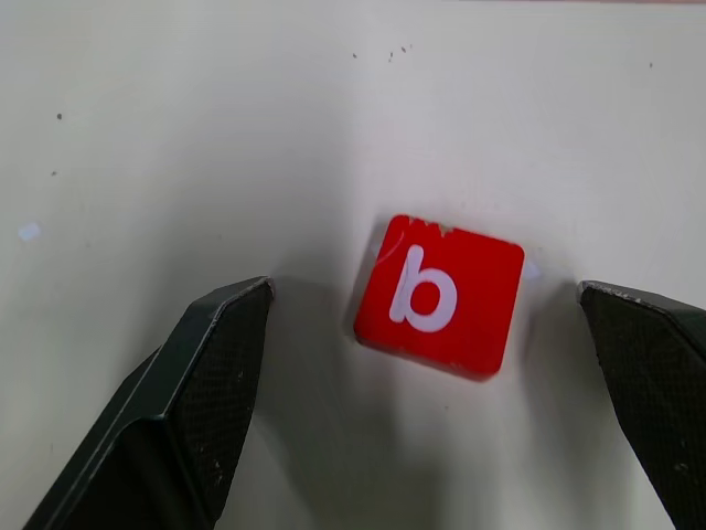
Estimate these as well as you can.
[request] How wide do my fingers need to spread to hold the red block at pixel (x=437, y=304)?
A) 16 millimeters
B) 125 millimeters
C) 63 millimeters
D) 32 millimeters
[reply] D
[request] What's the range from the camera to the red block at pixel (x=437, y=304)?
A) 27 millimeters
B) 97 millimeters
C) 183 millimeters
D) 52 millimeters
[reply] B
